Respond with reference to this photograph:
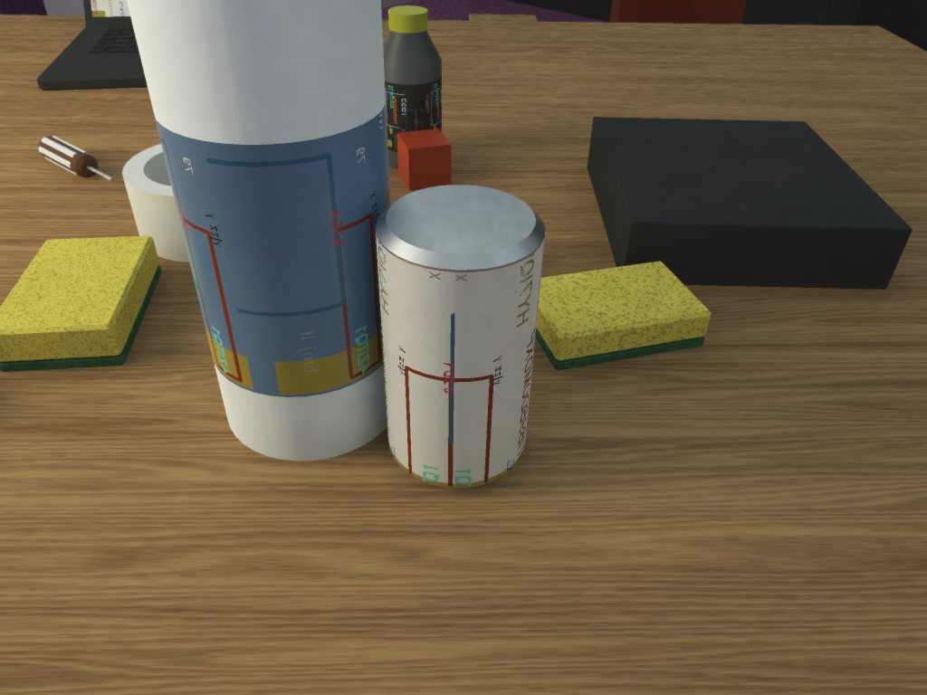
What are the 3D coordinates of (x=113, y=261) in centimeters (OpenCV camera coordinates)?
(-20.8, -5.1, 43.4)

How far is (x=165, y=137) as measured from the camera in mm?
266

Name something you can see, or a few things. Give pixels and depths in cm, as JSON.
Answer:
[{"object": "screwdriver", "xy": [70, 157], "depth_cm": 57.9}, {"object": "sponge", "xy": [79, 304], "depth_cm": 39.8}]

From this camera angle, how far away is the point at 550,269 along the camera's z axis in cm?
48.9

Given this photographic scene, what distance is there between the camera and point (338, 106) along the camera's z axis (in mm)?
256

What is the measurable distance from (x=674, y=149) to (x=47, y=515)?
1.510ft

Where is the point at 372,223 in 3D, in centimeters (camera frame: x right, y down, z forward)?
(-3.7, -5.0, 29.5)

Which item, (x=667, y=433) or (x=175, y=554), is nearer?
(x=175, y=554)

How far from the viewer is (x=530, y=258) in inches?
10.66

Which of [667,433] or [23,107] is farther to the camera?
[23,107]

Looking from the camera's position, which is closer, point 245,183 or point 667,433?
point 245,183

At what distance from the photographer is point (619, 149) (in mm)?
539

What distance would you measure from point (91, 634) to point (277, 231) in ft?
0.544

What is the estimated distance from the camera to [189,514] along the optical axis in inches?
12.54

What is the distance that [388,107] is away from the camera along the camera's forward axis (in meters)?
0.585

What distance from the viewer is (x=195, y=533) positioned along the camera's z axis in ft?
1.019

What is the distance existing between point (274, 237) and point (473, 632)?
166 millimetres

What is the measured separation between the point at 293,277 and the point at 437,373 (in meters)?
0.068
